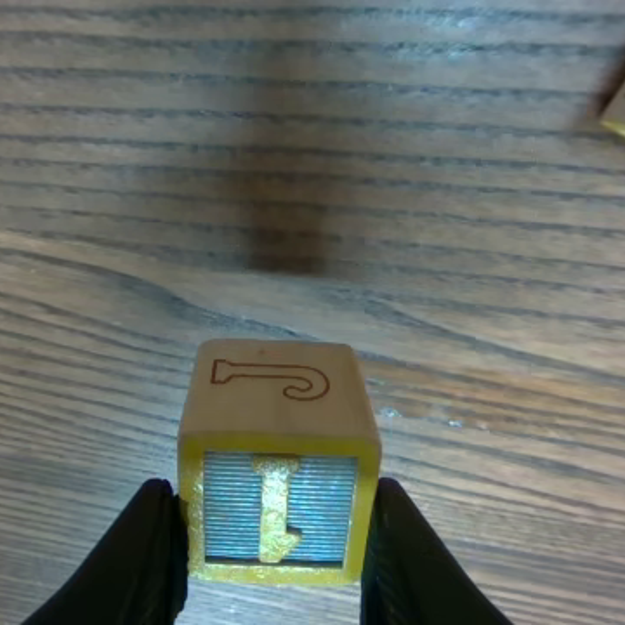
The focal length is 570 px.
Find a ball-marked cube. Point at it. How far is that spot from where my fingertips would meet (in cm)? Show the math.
Where the fingertips would meet: pixel (248, 513), depth ≈ 9.5 cm
Ball-marked cube: pixel (278, 427), depth ≈ 8.3 cm
Forward = object depth - fingertip depth = 8.3 - 9.5 = -1.2 cm
Right of the fingertips ≈ 0.5 cm
Down from the fingertips ≈ -1.7 cm
Distance = sqrt(forward^2 + right^2 + down^2) = sqrt((-1.2)^2 + 0.5^2 + (-1.7)^2) = 2.1 cm
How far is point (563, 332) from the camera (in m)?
0.144
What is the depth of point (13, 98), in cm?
13.3
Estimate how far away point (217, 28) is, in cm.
12.3
